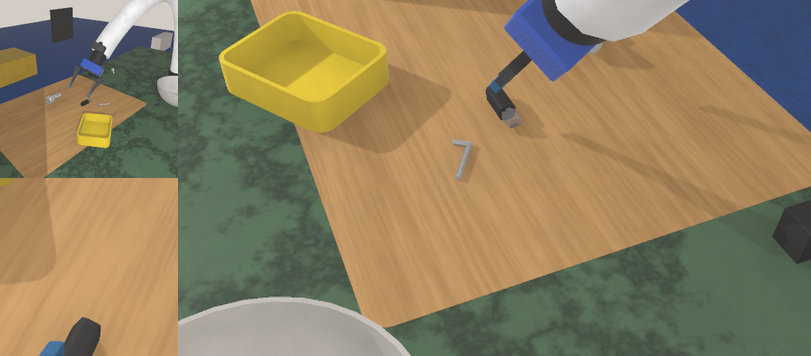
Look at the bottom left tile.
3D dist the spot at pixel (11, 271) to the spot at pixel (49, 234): 0.029 m.
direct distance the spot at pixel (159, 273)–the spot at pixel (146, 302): 0.021 m.
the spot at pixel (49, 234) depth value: 0.221 m.
